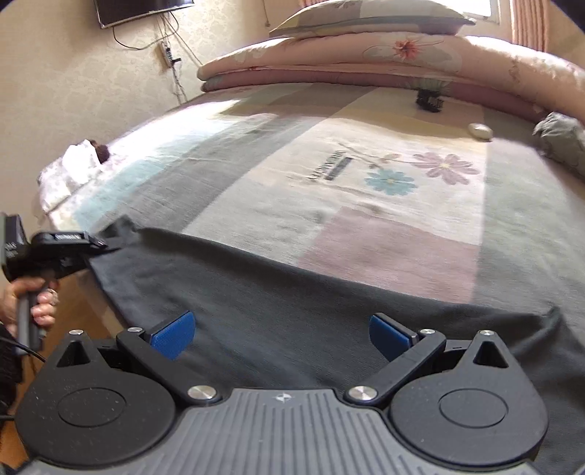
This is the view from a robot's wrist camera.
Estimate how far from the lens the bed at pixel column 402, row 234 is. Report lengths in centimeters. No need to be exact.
28 cm
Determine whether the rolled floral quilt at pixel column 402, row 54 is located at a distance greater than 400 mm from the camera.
yep
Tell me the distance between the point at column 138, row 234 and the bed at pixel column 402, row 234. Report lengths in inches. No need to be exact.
14 in
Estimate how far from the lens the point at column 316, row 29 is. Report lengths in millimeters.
718 mm
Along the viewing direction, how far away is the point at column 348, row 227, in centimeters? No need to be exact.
30 cm
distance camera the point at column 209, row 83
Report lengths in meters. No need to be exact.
1.16 m
